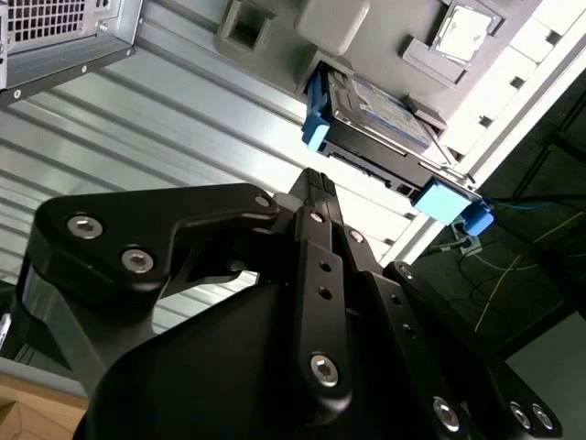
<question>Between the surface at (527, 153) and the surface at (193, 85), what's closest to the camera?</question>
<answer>The surface at (193, 85)</answer>
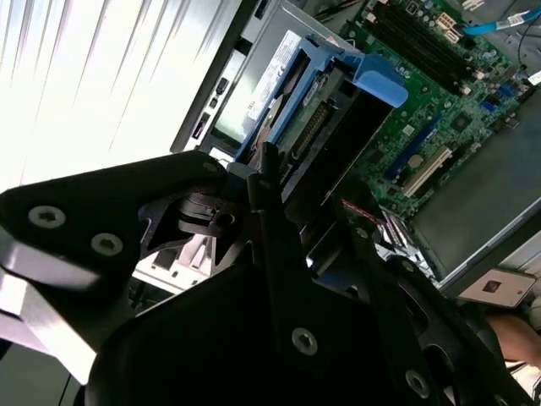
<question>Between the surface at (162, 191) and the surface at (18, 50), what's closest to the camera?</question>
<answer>The surface at (162, 191)</answer>
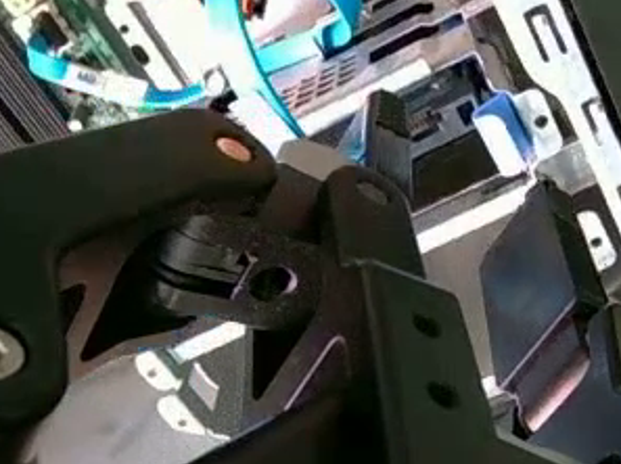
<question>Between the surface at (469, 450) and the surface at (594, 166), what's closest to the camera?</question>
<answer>The surface at (469, 450)</answer>
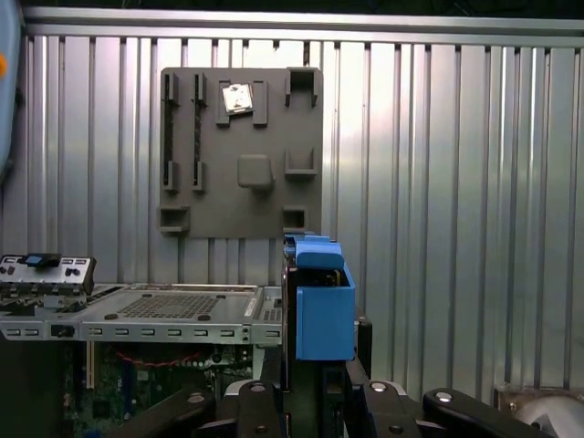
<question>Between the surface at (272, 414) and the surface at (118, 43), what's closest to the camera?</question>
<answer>The surface at (272, 414)</answer>
